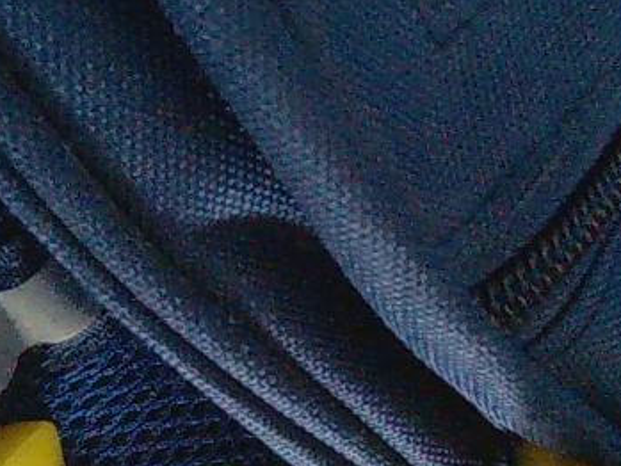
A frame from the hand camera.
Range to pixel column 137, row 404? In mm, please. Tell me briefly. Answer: Pixel column 137, row 404 sits 92 millimeters from the camera.
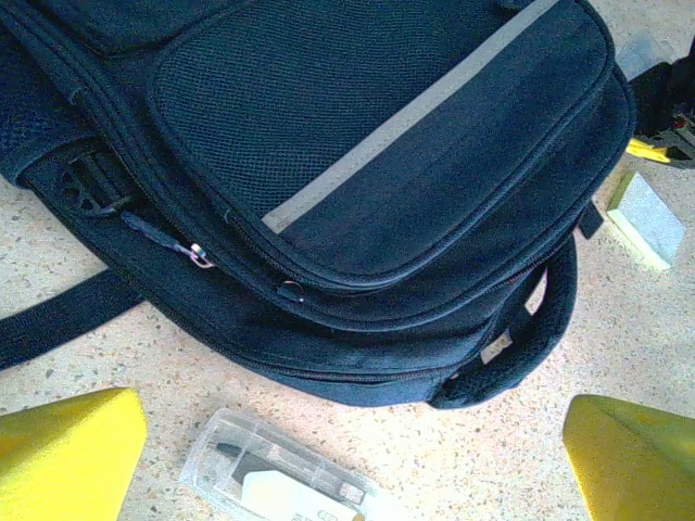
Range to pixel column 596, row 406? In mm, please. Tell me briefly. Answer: Pixel column 596, row 406 sits 82 millimeters from the camera.
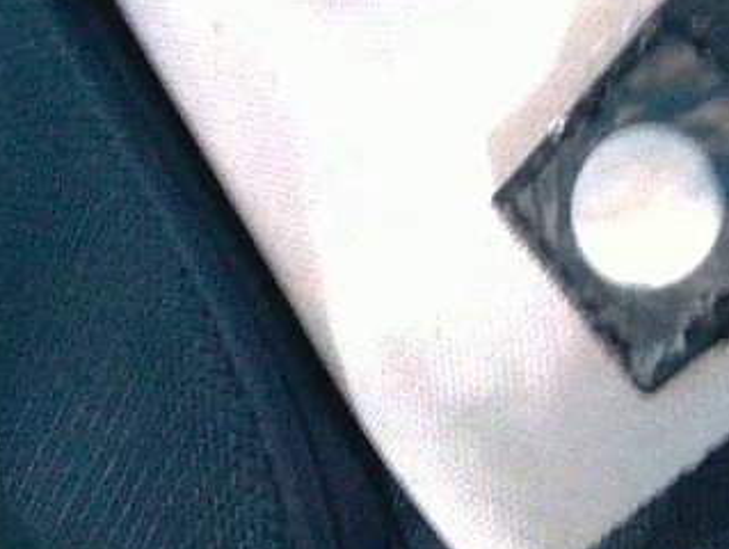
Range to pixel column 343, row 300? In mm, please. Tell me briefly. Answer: Pixel column 343, row 300 sits 105 millimeters from the camera.
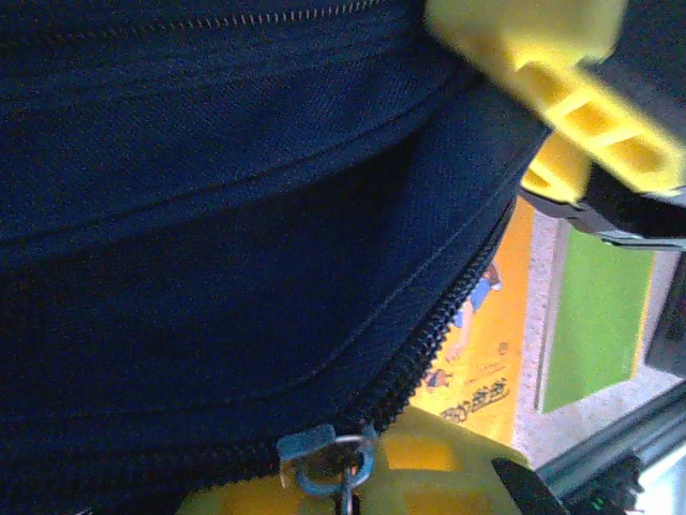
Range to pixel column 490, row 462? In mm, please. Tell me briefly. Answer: Pixel column 490, row 462 sits 61 millimeters from the camera.
